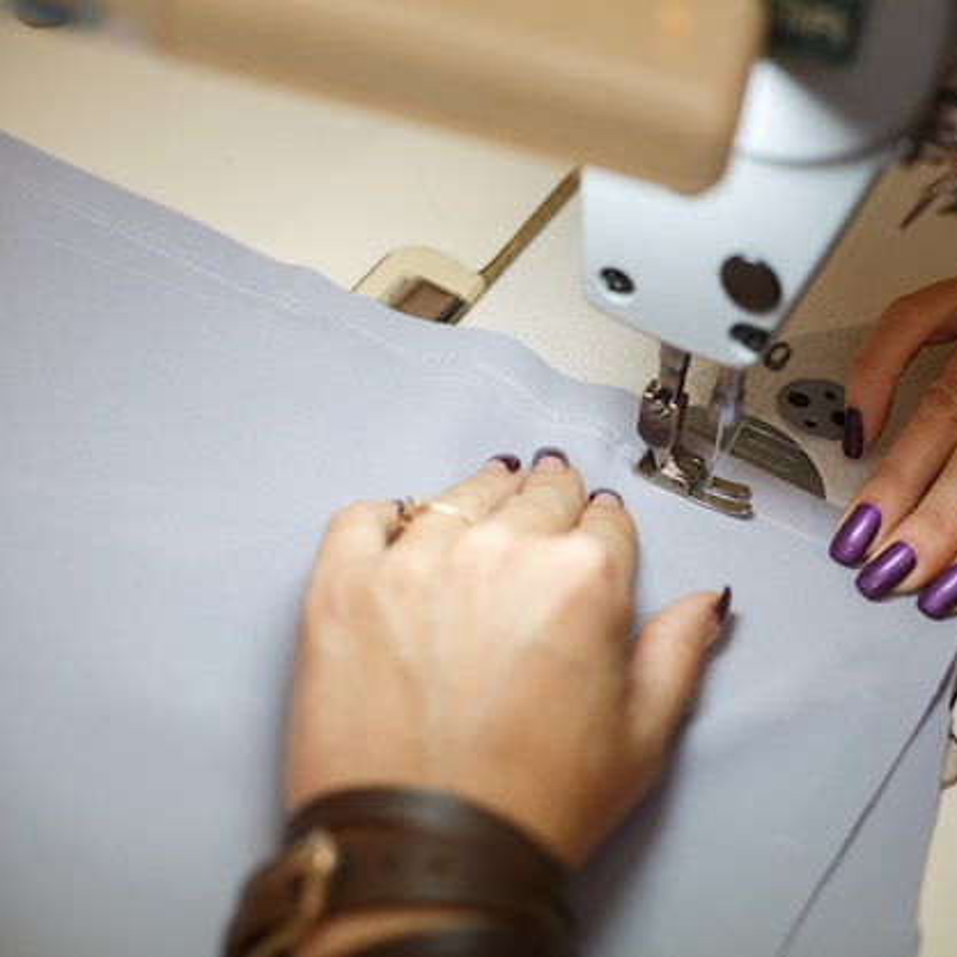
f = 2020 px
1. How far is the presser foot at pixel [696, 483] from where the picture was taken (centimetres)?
44.4
